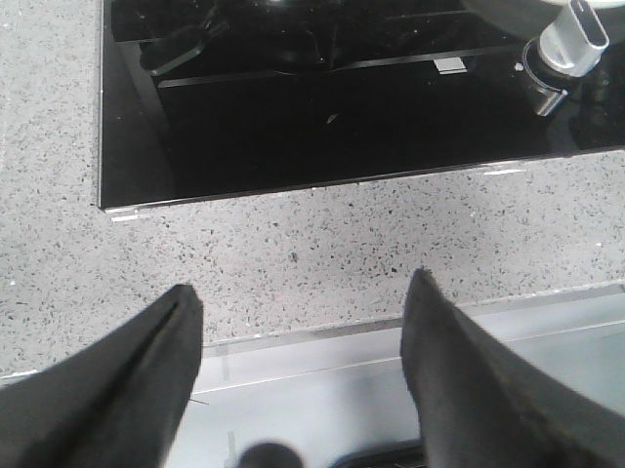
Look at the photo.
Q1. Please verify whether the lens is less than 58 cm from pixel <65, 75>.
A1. Yes

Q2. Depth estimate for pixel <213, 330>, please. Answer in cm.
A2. Around 26.2 cm.

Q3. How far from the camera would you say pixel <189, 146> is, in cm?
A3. The camera is 30.4 cm from pixel <189, 146>.

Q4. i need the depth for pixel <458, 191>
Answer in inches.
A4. Around 11.9 in.

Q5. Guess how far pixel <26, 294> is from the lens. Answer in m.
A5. About 0.266 m.

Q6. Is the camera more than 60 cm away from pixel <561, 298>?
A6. No

